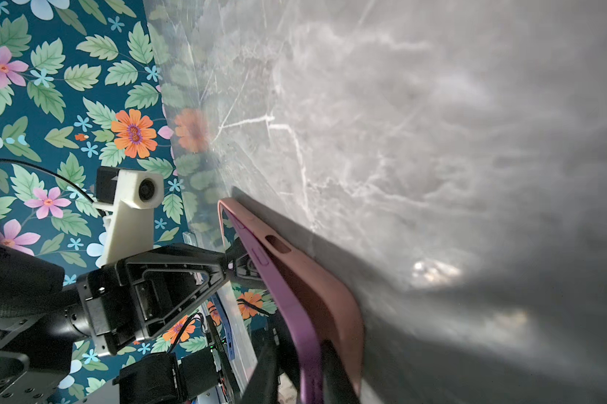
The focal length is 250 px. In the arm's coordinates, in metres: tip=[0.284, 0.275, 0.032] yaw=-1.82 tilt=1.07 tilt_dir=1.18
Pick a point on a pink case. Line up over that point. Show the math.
Pink case: at (332, 300)
Going straight down, the gripper lands at: (334, 332)
Offset right in the picture ≈ 0.008 m
Offset up in the picture ≈ 0.024 m
Picture right, in the arm's axes = (cos(yaw), sin(yaw)) = (cos(-1.82), sin(-1.82)) = (-0.247, -0.969)
Picture up, in the arm's axes = (-sin(yaw), cos(yaw)) = (0.969, -0.247)
Move = offset right · picture right + offset up · picture up = 0.008 · (-0.247, -0.969) + 0.024 · (0.969, -0.247) = (0.021, -0.014) m
Target = tip + move = (0.284, 0.275) + (0.021, -0.014) = (0.305, 0.261) m
Distance to move = √(0.021² + (-0.014)²) = 0.025 m
Already lined up (within 0.02 m)? 0.025 ≥ 0.02, so no
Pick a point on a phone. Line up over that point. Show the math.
Phone: at (304, 327)
Going straight down, the gripper lands at: (334, 332)
Offset right in the picture ≈ 0.010 m (as if seen from straight overhead; perspective puts the point's pixel left of the landing spot)
Offset up in the picture ≈ 0.020 m
Picture right, in the arm's axes = (cos(yaw), sin(yaw)) = (cos(-1.82), sin(-1.82)) = (-0.247, -0.969)
Picture up, in the arm's axes = (-sin(yaw), cos(yaw)) = (0.969, -0.247)
Move = offset right · picture right + offset up · picture up = 0.010 · (-0.247, -0.969) + 0.020 · (0.969, -0.247) = (0.017, -0.015) m
Target = tip + move = (0.284, 0.275) + (0.017, -0.015) = (0.301, 0.260) m
Distance to move = √(0.017² + (-0.015)²) = 0.023 m
Already lined up (within 0.02 m)? 0.023 ≥ 0.02, so no
